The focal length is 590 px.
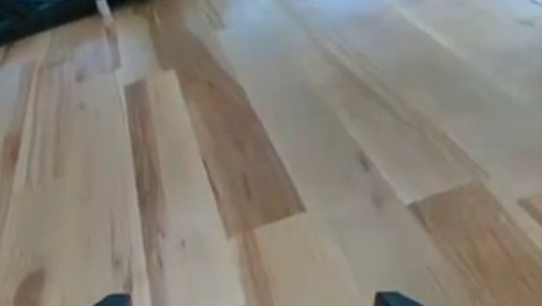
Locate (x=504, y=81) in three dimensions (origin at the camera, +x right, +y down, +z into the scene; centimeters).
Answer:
(13.1, -3.9, 36.1)

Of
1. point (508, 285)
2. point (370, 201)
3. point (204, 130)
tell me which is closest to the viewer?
point (508, 285)

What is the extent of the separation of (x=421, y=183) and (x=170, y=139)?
169 mm

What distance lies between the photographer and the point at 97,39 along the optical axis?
588mm

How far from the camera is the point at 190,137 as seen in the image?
38.8 cm

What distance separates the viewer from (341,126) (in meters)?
0.360

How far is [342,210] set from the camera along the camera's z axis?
29.7 cm

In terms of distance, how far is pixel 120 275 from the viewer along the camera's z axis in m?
0.289

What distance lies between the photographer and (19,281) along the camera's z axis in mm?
300

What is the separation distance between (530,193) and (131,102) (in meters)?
0.286

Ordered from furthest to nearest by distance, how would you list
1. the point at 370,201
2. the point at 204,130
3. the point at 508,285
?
the point at 204,130 > the point at 370,201 > the point at 508,285

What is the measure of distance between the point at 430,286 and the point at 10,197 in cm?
27.3

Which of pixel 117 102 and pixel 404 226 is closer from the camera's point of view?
pixel 404 226

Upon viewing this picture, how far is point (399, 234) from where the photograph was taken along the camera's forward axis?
275 mm

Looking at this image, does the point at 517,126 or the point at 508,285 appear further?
the point at 517,126

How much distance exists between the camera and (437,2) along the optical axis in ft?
1.544

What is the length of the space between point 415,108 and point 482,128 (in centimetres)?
4.4

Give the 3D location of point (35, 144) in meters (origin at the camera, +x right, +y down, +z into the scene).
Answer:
(-0.177, -0.007, 0.428)

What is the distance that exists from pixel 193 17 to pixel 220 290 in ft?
1.191

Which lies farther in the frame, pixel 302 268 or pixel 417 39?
pixel 417 39

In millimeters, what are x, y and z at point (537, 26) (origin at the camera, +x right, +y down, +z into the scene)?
(166, -78, 407)

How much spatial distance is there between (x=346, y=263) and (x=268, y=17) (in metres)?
0.310

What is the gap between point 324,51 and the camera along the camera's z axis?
44.7 cm
